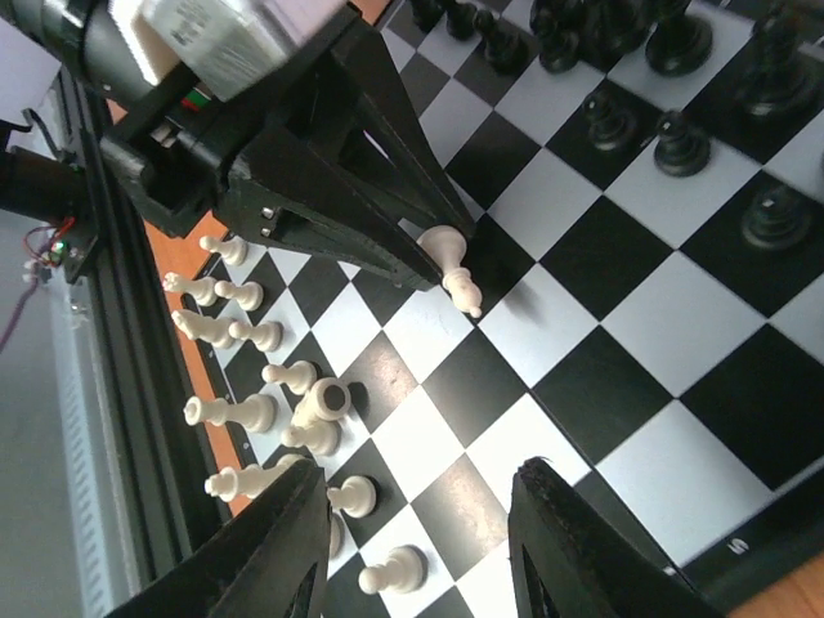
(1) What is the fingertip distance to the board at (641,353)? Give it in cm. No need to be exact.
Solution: ~9cm
